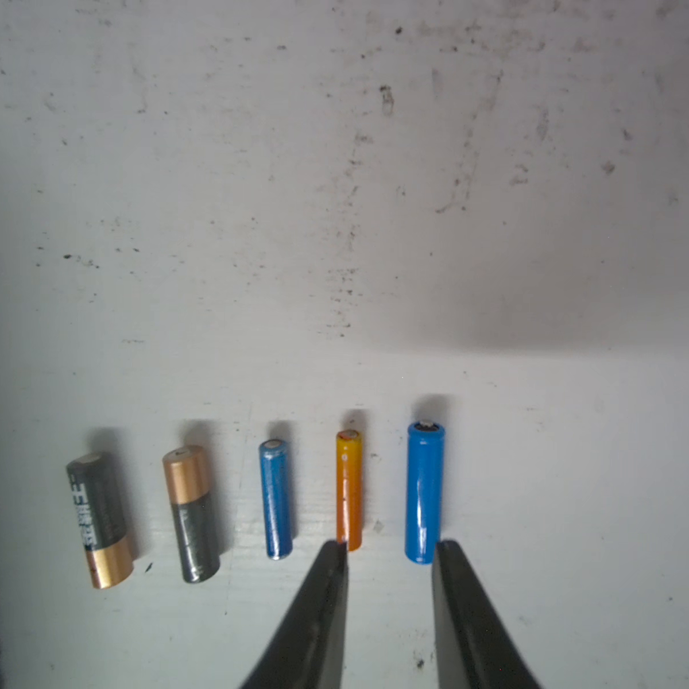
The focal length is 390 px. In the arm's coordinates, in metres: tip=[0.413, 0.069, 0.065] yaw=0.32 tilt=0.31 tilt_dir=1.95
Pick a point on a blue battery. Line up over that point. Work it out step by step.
Blue battery: at (424, 434)
Spot straight below the gripper: (386, 456)
Error right in the picture: about 0.013 m
Error up in the picture: about 0.014 m
Picture right, in the arm's axes = (cos(yaw), sin(yaw)) = (cos(0.32), sin(0.32)) = (0.949, 0.315)
Picture up, in the arm's axes = (-sin(yaw), cos(yaw)) = (-0.315, 0.949)
Move = error right * picture right + error up * picture up = 0.013 * (0.949, 0.315) + 0.014 * (-0.315, 0.949) = (0.008, 0.017) m
Target = tip + move = (0.413, 0.069) + (0.008, 0.017) = (0.421, 0.086) m
Length of the move = sqrt(0.008^2 + 0.017^2) = 0.019 m
Lined up already (within 0.02 m)? 0.019 < 0.02, so yes
